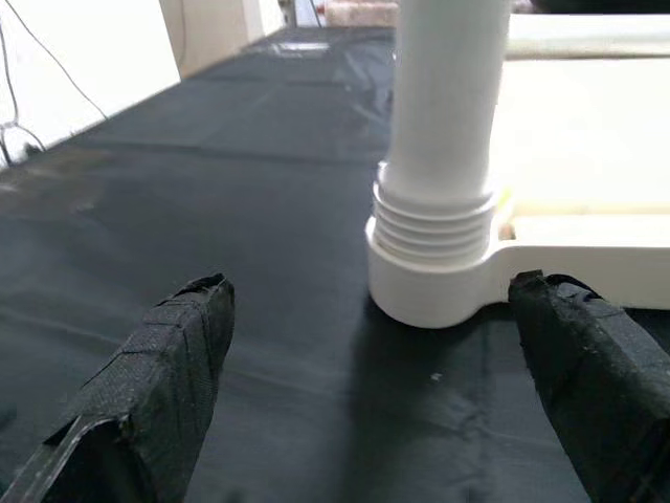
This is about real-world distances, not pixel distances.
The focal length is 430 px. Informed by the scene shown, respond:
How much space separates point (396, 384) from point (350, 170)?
0.21 m

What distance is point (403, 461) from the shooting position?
15.4cm

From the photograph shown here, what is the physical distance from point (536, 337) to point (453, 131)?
0.285ft

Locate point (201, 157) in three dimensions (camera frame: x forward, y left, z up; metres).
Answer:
(0.389, 0.121, 0.081)

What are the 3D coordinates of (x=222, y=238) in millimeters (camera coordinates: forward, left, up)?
(280, 73, 5)

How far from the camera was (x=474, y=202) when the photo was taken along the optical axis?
0.544 feet

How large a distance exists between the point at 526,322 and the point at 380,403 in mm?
97

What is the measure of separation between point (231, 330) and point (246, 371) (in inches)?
3.80

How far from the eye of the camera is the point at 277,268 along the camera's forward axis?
0.25 m

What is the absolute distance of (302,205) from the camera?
1.012ft

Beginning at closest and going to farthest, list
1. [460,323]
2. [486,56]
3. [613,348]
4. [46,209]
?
[613,348]
[486,56]
[460,323]
[46,209]

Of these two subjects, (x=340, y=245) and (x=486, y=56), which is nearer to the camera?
(x=486, y=56)

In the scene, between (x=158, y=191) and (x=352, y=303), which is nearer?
(x=352, y=303)

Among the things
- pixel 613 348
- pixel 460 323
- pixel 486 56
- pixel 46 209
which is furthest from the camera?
pixel 46 209

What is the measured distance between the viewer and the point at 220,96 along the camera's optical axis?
54.2 cm

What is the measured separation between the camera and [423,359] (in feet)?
0.63

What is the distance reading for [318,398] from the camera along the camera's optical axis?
177 millimetres

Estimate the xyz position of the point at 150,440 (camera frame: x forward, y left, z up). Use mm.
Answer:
(63, 27, -29)

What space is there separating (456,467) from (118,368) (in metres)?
0.13

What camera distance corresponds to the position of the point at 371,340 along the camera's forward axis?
0.661ft

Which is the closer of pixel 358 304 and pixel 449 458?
pixel 449 458

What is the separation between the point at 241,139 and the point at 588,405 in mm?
394

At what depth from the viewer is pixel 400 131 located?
0.16 metres
